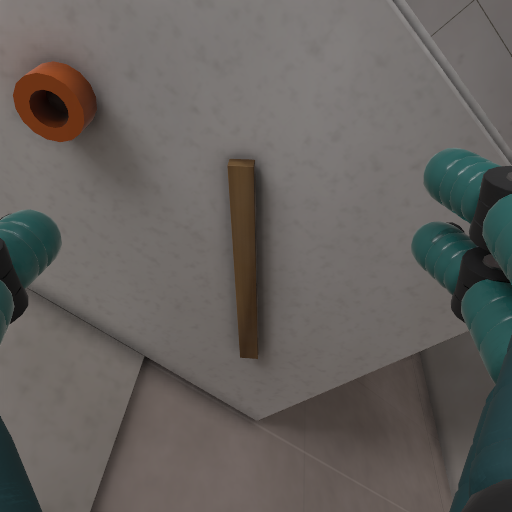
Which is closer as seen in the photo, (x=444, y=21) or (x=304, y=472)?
(x=304, y=472)

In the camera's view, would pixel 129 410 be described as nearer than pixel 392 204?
No

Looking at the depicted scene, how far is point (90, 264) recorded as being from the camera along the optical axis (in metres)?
0.631

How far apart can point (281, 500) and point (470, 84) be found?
1.215 meters

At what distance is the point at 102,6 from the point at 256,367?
57.6 centimetres

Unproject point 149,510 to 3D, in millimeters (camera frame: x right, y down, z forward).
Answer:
(-160, 383, 650)

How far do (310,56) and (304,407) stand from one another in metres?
0.835

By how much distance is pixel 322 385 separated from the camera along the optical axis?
777 mm

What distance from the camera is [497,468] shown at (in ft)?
0.150

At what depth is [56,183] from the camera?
0.541 metres

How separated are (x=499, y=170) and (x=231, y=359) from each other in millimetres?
687

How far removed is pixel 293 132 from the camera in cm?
46.7

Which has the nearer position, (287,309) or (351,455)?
(287,309)

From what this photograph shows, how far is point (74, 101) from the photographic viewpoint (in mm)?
430

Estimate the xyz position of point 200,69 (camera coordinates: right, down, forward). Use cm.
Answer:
(-5.6, -18.7, 43.2)

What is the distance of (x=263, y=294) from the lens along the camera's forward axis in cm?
63.7

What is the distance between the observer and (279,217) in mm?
542

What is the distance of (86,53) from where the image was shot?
43.3 cm

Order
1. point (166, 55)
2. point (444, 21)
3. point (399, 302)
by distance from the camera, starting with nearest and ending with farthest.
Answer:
point (166, 55) < point (399, 302) < point (444, 21)

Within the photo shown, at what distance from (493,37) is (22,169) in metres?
1.242

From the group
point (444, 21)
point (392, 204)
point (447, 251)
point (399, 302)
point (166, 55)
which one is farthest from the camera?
point (444, 21)

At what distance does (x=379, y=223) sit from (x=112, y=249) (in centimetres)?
36.3

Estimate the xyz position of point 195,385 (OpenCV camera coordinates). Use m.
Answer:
(-0.117, 0.250, 0.834)
